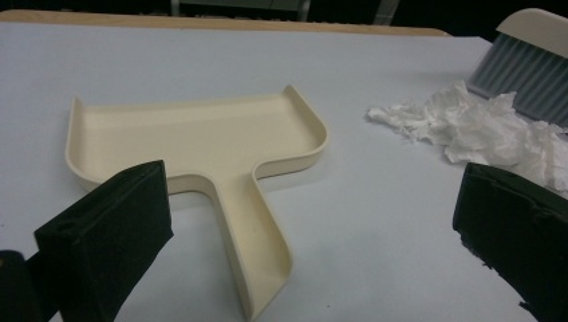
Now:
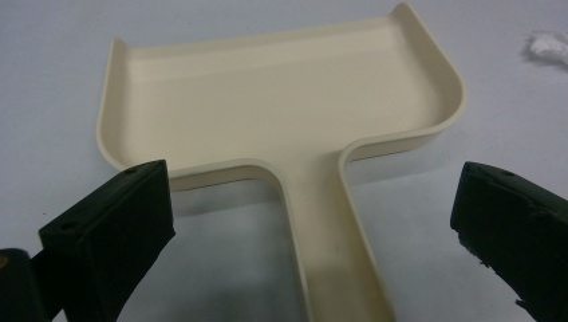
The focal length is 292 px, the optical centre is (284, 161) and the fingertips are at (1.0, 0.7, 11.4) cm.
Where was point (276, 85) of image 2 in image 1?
[205, 131]
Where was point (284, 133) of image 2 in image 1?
[213, 160]
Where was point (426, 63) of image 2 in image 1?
[305, 118]
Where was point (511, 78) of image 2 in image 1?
[358, 130]
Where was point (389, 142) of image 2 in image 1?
[283, 161]
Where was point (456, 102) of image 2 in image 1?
[323, 137]
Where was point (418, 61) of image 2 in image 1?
[300, 117]
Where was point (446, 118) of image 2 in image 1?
[318, 146]
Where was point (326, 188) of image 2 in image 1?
[244, 193]
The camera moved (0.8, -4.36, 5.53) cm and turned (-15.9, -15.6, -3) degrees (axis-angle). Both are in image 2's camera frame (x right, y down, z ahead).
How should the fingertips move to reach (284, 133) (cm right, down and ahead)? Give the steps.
In image 1: (213, 160)
Lens distortion: small
Corrected for the turn = (213, 160) rotated by (15.9, 15.6, 3) degrees = (295, 76)
Shift in y = 76 - 133 = -57 px
Pixels from centre = 76 - 161 = -85 px
Depth = (focal length * move down - pixels from centre * move ahead) / shift = (292 * (-4.36) - (-85) * 5.53) / (-57) = (-1273.12 - (-470.05)) / (-57) = -803.07 / (-57) = 14.1 cm
Right of the camera = (x - centre x) * depth / focal length = (284 - 284) * 14.1 / 292 = 0.0 cm
Down from the camera = (y - centre y) * depth / focal length = (133 - 161) * 14.1 / 292 = -1.4 cm
From the fingertips = (right, down, depth) - fingertips = (0.0, -1.4, 14.1) - (1.0, 0.7, 11.4) = (-1.0, -2.1, 2.7) cm
If I closed now, would that point be between the fingertips? no
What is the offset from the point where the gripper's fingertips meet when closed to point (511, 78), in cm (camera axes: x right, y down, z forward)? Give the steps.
In image 1: (358, 130)
Lens distortion: small
Corrected for the turn = (358, 130) rotated by (15.9, 15.6, 3) degrees = (466, 40)
Shift in x = 466 - 511 = -45 px
Pixels from centre = 466 - 284 = 182 px
Depth = (focal length * move right - pixels from centre * move ahead) / shift = (292 * 0.8 - 182 * 5.53) / (-45) = (233.6 - 1006.46) / (-45) = -772.86 / (-45) = 17.2 cm
Right of the camera = (x - centre x) * depth / focal length = (511 - 284) * 17.2 / 292 = 13.4 cm
Down from the camera = (y - centre y) * depth / focal length = (78 - 161) * 17.2 / 292 = -4.9 cm
From the fingertips = (right, down, depth) - fingertips = (13.4, -4.9, 17.2) - (1.0, 0.7, 11.4) = (12.4, -5.6, 5.8) cm
If I closed now, would that point be between the fingertips? no
